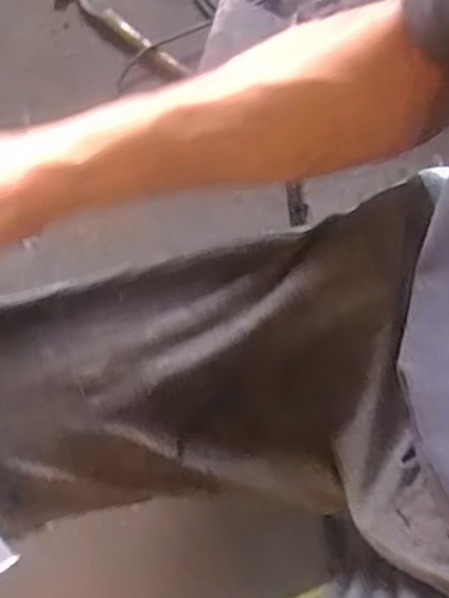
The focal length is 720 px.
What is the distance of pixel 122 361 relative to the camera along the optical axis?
0.357 m

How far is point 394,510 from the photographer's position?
0.403m

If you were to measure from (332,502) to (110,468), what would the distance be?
0.145 m

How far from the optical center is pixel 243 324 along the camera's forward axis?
1.224 ft

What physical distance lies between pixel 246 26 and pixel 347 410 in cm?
52.9

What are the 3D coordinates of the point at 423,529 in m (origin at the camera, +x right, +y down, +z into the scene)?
(0.106, 0.121, 0.390)

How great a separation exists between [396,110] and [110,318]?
181 mm

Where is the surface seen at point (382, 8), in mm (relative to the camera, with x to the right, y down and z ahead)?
(83, -153, 371)

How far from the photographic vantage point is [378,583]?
425 millimetres

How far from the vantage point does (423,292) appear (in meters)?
0.379

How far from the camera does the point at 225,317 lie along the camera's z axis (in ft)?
1.224

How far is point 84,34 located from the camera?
2.669 feet

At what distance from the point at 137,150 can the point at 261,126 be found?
0.064 metres

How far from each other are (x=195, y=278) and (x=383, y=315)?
0.106 metres

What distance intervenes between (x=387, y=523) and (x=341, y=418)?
0.199 feet

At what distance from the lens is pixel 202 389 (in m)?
0.374

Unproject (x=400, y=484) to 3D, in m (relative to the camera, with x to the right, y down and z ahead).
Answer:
(0.098, 0.102, 0.405)

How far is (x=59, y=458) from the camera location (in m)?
0.355
